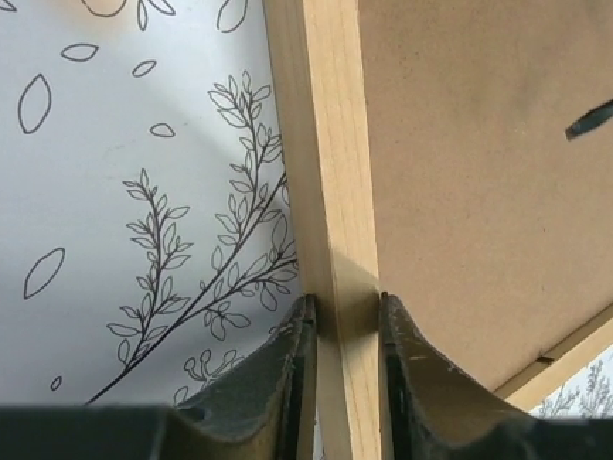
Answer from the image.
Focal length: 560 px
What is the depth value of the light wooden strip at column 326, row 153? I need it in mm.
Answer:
127 mm
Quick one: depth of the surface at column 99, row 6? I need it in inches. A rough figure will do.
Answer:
4 in
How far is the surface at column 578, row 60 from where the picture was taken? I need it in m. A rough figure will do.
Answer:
0.19 m
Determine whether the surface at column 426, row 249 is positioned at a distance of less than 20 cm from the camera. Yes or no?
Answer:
yes
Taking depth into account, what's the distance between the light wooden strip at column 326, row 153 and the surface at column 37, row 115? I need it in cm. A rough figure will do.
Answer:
6 cm
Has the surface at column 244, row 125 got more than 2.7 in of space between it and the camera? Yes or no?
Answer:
yes
